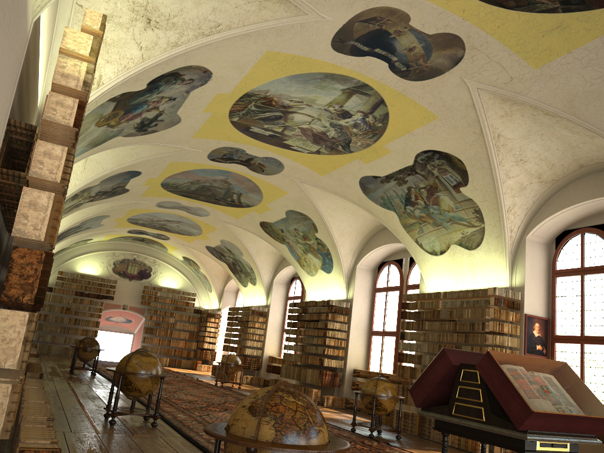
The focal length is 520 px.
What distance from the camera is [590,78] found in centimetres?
914

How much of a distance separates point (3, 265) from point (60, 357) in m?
23.4

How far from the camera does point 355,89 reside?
37.7 feet

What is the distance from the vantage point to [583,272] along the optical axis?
12.5m

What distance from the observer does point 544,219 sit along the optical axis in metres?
12.9

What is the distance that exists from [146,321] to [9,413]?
29.4 metres

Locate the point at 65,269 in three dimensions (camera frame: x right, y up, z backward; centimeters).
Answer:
(-1440, -200, -3180)

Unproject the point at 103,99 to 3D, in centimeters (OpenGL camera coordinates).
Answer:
(-352, 244, -927)

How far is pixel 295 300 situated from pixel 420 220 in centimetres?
1231

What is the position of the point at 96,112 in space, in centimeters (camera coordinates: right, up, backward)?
(-383, 231, -976)

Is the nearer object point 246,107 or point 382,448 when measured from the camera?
point 382,448

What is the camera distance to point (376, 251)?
767 inches

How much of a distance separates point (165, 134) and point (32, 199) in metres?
9.41

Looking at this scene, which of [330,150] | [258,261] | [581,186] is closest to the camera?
[581,186]

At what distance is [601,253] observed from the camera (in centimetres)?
1231

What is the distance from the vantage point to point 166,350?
33.0 meters

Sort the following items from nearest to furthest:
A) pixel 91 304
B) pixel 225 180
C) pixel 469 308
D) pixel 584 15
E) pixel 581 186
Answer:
pixel 584 15, pixel 581 186, pixel 469 308, pixel 225 180, pixel 91 304

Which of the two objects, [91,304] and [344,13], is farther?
[91,304]

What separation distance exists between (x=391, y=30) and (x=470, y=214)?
6.04 metres

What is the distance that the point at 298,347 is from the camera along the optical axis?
20926 millimetres

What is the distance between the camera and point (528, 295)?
1299cm

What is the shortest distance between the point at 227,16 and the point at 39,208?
5.26 m
